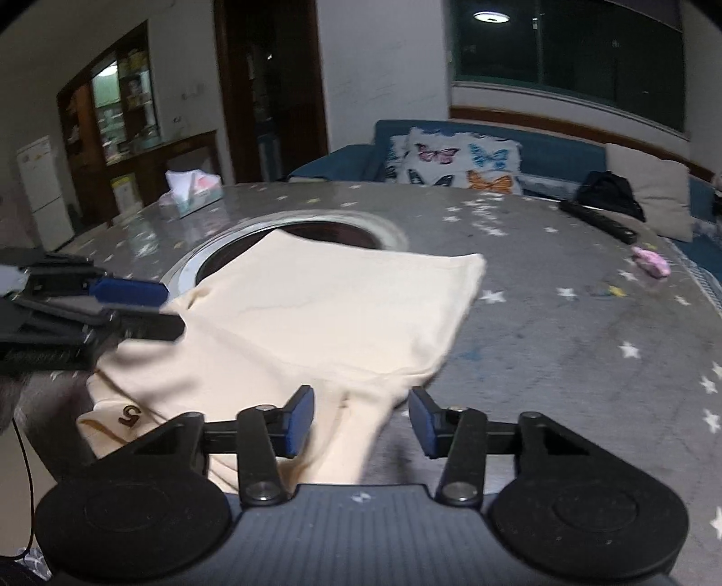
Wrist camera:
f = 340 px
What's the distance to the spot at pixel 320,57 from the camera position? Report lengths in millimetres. 1688 millimetres.
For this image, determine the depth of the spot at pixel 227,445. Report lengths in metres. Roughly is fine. 0.08 metres.
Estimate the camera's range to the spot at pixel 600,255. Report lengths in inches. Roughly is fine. 15 inches.
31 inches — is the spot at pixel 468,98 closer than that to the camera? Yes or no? No.
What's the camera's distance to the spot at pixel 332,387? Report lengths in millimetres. 206 millimetres.
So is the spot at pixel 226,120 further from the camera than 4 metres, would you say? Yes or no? No.
